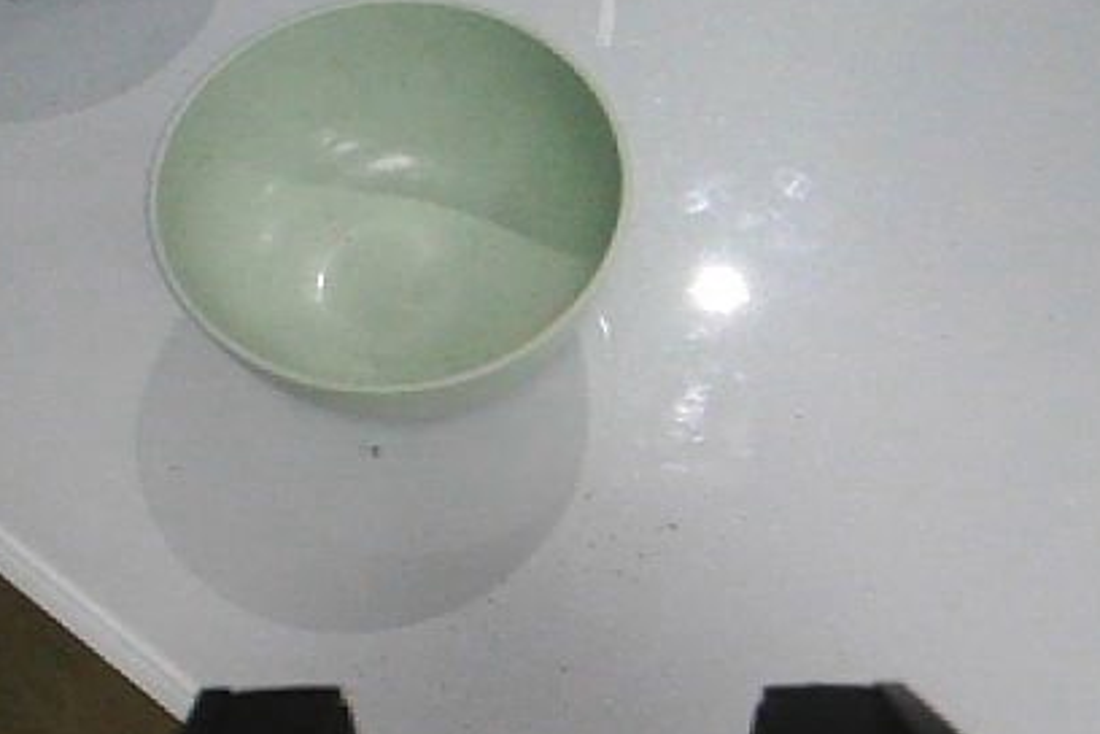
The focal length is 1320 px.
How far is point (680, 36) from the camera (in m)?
0.47
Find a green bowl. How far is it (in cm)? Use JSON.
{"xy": [384, 203], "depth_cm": 43.6}
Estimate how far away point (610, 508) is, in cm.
39.3
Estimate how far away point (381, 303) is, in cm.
41.9
